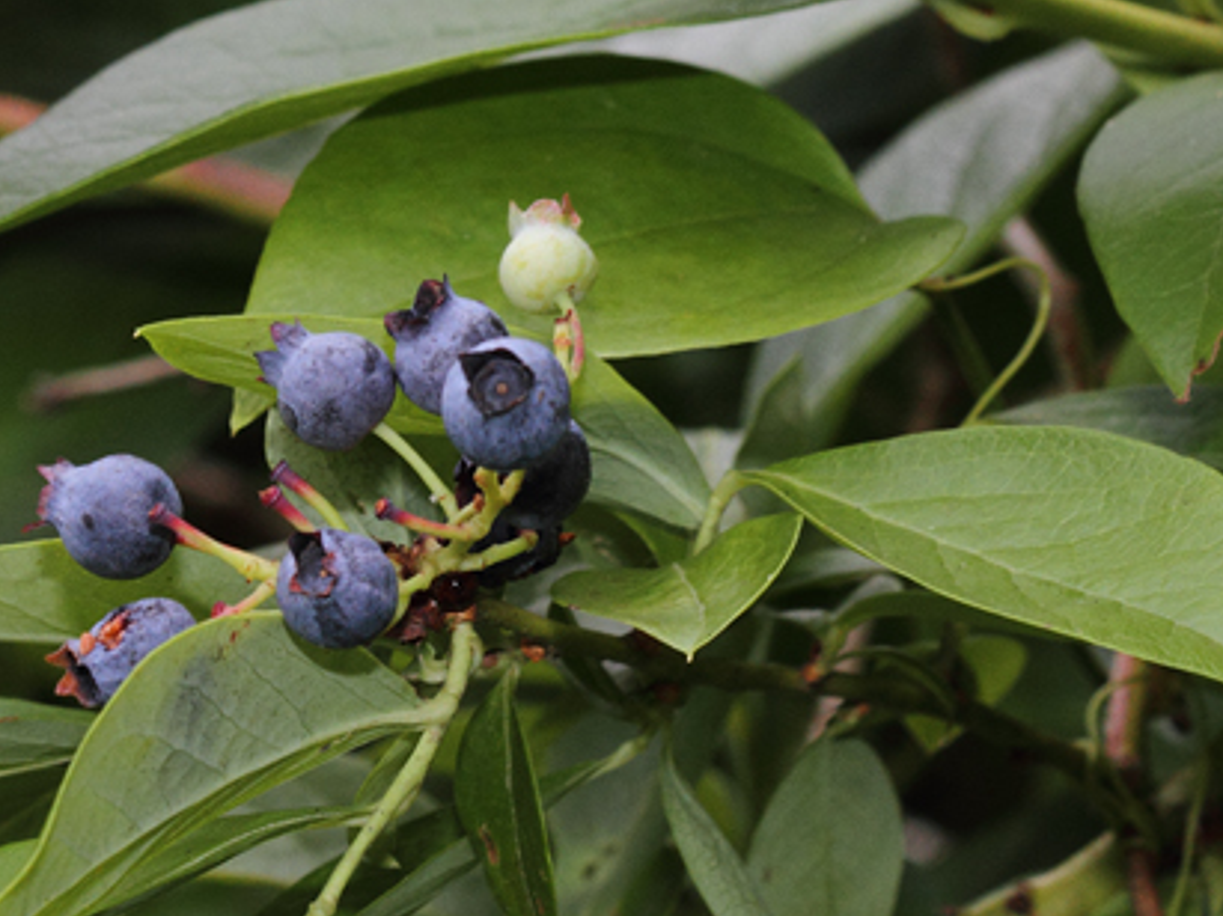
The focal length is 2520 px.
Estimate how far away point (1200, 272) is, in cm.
19.9
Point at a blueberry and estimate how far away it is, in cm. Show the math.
Location: (117, 646)
Edges: (58, 691), (183, 605)
Size in the image = sqrt((183 - 58)^2 + (691 - 605)^2) = 152 px
Physical size: about 1.1 cm
Depth = focal length * physical size / size in the image = 2520 * 1.1 / 152 = 18.2 cm
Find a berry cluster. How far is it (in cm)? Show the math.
Location: (337, 417)
Edges: (52, 655), (575, 370)
Size in the image = sqrt((575 - 52)^2 + (655 - 370)^2) = 596 px
Physical size: about 4.4 cm
Depth = focal length * physical size / size in the image = 2520 * 4.4 / 596 = 18.6 cm
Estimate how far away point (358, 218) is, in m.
0.214
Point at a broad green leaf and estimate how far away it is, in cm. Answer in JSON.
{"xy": [334, 72], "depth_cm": 21.8}
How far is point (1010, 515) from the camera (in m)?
0.181
